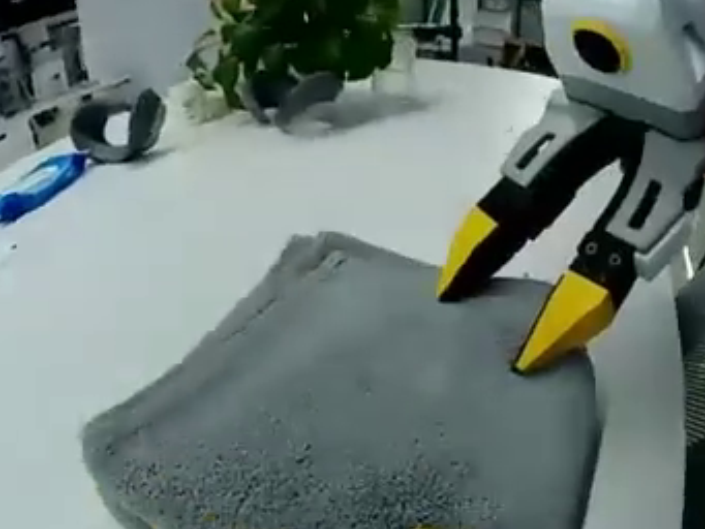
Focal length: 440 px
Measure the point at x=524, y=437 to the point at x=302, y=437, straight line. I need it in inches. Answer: About 3.1 in.
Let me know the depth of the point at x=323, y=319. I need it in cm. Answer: About 19.3 cm.
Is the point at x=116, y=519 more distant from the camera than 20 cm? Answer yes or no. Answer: No.
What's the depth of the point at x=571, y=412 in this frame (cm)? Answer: About 14.9 cm.
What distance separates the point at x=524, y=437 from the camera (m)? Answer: About 0.139 m.
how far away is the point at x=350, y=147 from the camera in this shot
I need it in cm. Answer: About 53.8 cm.
